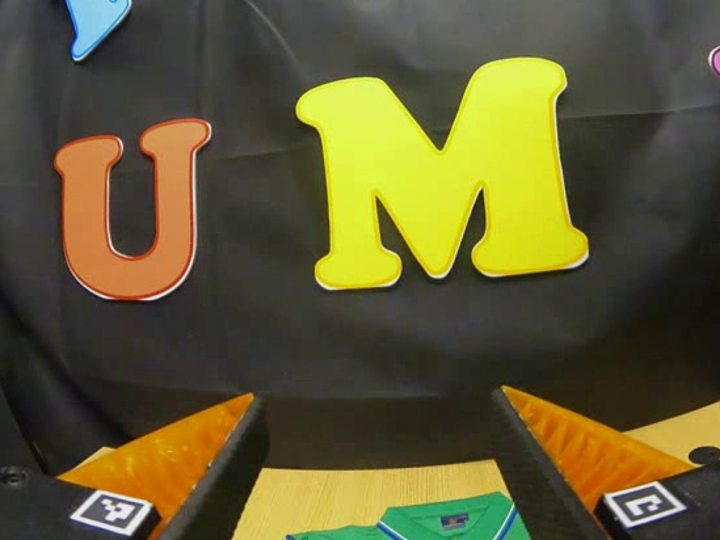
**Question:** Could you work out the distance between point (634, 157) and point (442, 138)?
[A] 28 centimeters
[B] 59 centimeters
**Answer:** A

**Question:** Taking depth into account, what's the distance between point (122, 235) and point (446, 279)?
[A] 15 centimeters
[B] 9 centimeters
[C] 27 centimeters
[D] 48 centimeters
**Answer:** D

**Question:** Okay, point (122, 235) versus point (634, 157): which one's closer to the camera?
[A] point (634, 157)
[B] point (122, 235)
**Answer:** A

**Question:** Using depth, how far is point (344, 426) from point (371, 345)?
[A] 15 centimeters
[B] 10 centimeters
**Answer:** A

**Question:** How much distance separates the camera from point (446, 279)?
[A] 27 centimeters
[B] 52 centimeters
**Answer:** B

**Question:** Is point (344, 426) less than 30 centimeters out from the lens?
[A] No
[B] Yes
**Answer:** A

